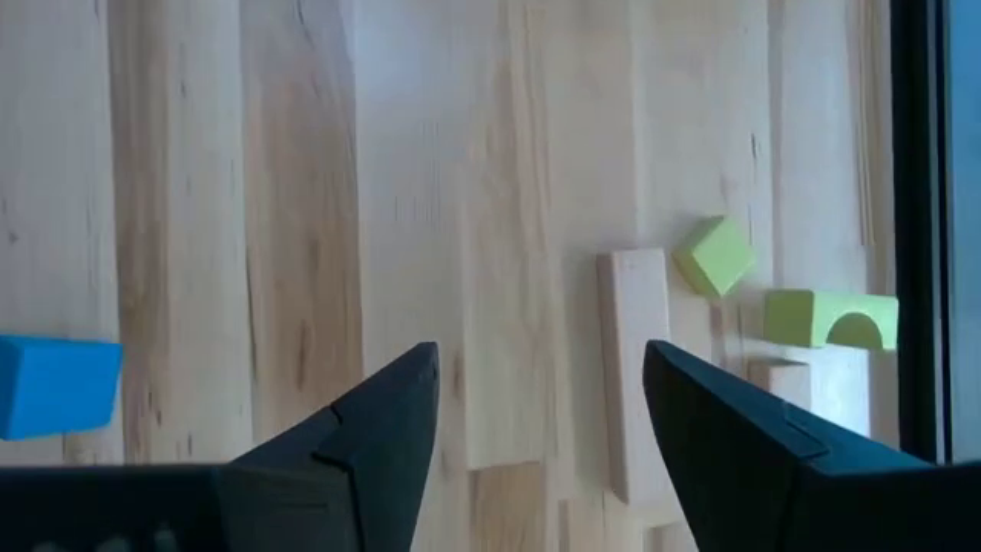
To centre the blue cube at [59, 373] in the frame, would a right or left pan of the camera help? Left.
Would the blue cube at [59, 373] be in the half of this photo touching the neighbouring image if the neighbour went on the right? No.
Switching sharp focus from the blue cube at [59, 373] to the green block at [713, 255], should the focus distance move farther or nearer? Farther.
Suppose a person claims the green block at [713, 255] is farther from the lens than the blue cube at [59, 373]. Is that person right or wrong? Right.
